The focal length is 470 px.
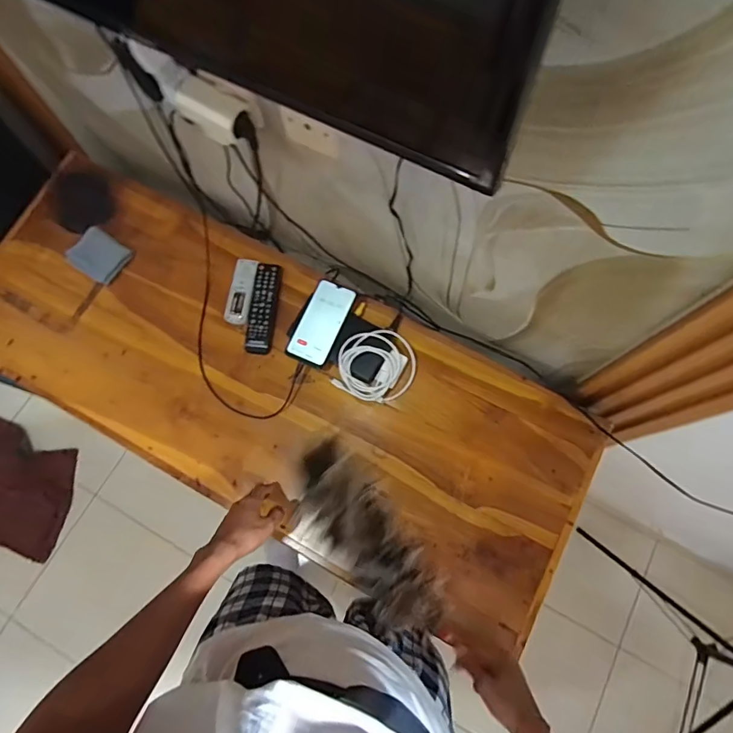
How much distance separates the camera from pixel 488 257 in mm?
662

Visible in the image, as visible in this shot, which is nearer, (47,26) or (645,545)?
(47,26)

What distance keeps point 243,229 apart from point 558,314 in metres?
0.669

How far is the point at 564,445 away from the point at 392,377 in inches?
12.12

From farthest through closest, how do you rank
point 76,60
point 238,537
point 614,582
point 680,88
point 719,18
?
point 614,582 → point 76,60 → point 238,537 → point 680,88 → point 719,18

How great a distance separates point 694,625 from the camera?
4.068 feet

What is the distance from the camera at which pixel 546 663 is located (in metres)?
1.441

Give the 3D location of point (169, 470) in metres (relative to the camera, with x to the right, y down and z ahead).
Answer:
(-0.336, 0.177, 0.800)

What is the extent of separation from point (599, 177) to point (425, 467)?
0.501 m

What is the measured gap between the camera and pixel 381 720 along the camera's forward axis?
0.415 meters

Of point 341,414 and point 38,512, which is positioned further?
point 38,512

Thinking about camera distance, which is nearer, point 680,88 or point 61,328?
point 680,88

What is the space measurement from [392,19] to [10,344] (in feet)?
2.940

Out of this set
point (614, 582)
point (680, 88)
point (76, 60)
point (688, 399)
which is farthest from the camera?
point (614, 582)

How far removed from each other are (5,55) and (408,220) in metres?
0.911

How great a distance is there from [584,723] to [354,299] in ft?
4.552

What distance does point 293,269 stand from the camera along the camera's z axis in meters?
0.877

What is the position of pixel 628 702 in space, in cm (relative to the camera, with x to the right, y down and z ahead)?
(72.0, 92.3, 128.8)

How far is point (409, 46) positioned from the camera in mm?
814

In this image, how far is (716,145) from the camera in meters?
0.381

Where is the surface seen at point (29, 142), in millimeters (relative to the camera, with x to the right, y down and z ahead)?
(-755, -502, 1052)

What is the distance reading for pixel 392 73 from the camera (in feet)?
2.739

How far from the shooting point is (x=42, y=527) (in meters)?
1.513
